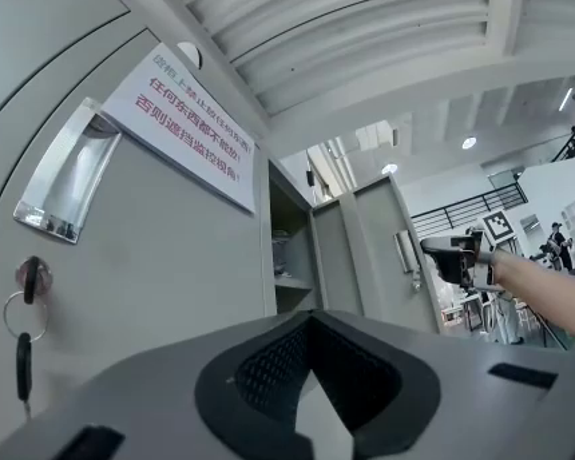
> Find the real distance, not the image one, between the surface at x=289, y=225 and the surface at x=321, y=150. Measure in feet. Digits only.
14.2
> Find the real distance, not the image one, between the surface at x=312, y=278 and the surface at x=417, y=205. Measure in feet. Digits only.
21.8
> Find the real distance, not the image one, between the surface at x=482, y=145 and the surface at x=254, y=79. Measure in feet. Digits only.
22.6
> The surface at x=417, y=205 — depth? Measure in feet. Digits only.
18.7
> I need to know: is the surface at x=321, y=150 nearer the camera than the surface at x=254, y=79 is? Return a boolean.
False
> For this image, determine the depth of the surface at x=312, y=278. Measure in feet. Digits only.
1.8
